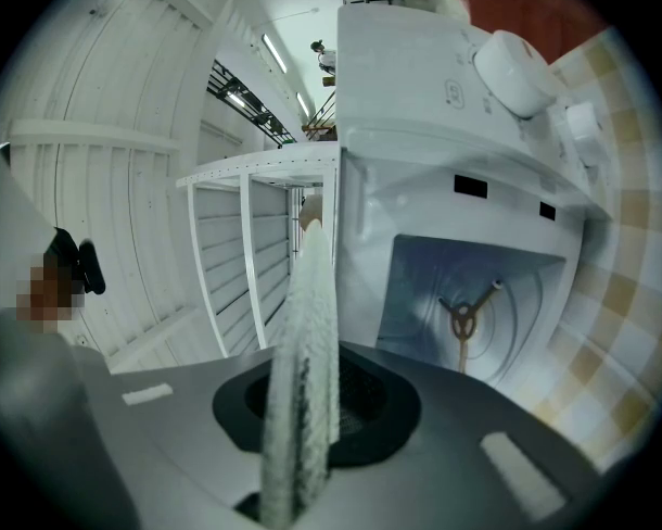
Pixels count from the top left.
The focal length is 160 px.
> Tell me how far into the scene the point at (212, 250) sits, measured from the camera. Answer in inches. Digits only.
38.9
> Seen from the camera, which is farther off, the point at (229, 267) or the point at (249, 171)?
point at (229, 267)
> which of the point at (383, 272) and the point at (291, 231) does the camera see from farther away
point at (291, 231)
